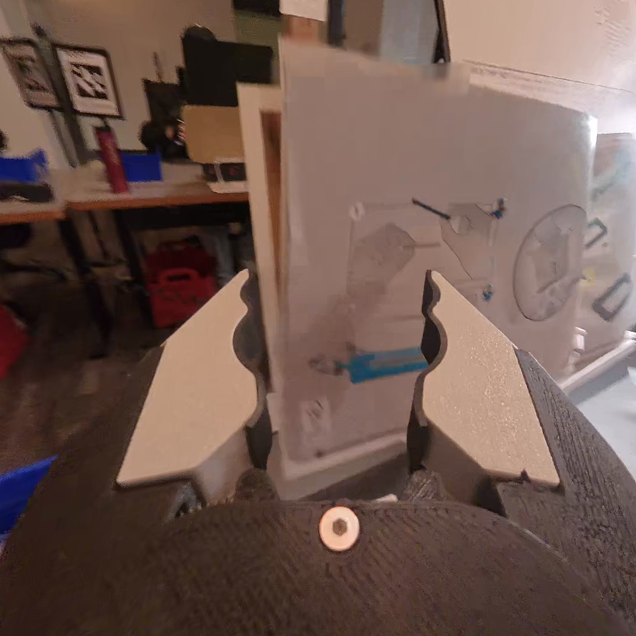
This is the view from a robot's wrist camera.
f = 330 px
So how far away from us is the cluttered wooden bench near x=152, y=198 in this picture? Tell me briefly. Somewhere near 1.23 metres.
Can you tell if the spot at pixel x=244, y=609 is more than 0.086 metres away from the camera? No.
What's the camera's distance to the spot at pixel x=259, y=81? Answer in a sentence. The spot at pixel x=259, y=81 sits about 1.19 metres away.
